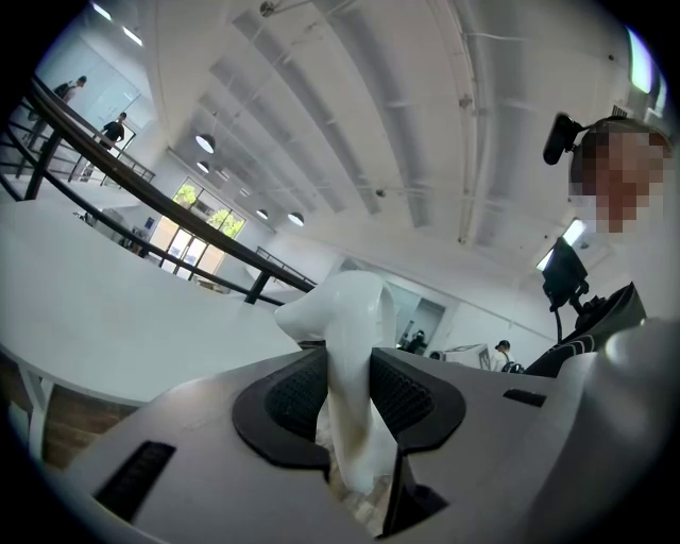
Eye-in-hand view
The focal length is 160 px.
### The surface at (207, 199) — depth?
A: 19.3 feet B: 36.5 feet C: 10.2 feet
A

### The surface at (213, 332) — depth?
A: 0.7 feet B: 0.5 feet C: 1.5 feet D: 1.0 feet
C

### The surface at (287, 160) — depth?
A: 15.1 feet B: 10.4 feet C: 7.2 feet D: 5.0 feet
A

### The surface at (239, 227) — depth?
A: 24.2 feet B: 15.3 feet
A

